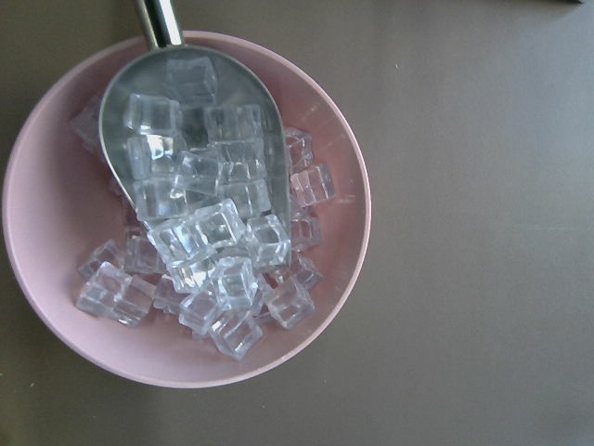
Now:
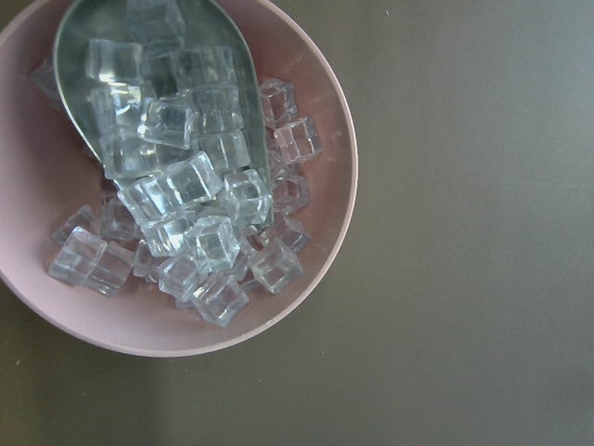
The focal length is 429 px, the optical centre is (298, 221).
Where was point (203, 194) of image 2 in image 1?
[228, 238]
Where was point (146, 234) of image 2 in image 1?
[170, 271]
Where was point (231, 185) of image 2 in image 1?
[253, 228]
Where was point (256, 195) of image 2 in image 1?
[276, 239]
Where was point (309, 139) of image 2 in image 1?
[323, 184]
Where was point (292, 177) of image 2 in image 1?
[305, 217]
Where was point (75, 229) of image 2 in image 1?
[103, 264]
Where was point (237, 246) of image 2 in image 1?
[255, 284]
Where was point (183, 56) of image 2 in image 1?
[215, 112]
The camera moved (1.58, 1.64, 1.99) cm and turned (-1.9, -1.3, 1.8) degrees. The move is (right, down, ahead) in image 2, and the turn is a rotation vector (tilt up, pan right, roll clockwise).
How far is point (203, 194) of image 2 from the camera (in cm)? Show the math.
Same point in image 1: (228, 238)
Lens distortion: small
Without the rotation = (228, 238) rotated by (1.9, 1.3, -1.8) degrees = (238, 226)
Shift in x = 238 - 203 = 35 px
Pixels from centre = 238 - 298 = -60 px
Depth = (focal length * move right - pixels from centre * move ahead) / shift = (429 * 1.58 - (-60) * 1.99) / 35 = (677.82 - (-119.4)) / 35 = 797.22 / 35 = 22.8 cm
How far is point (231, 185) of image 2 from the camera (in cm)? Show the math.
Same point in image 1: (253, 228)
Lens distortion: small
Without the rotation = (253, 228) rotated by (1.9, 1.3, -1.8) degrees = (263, 215)
Shift in x = 263 - 231 = 32 px
Pixels from centre = 263 - 298 = -35 px
Depth = (focal length * move right - pixels from centre * move ahead) / shift = (429 * 1.58 - (-35) * 1.99) / 32 = (677.82 - (-69.65)) / 32 = 747.47 / 32 = 23.4 cm
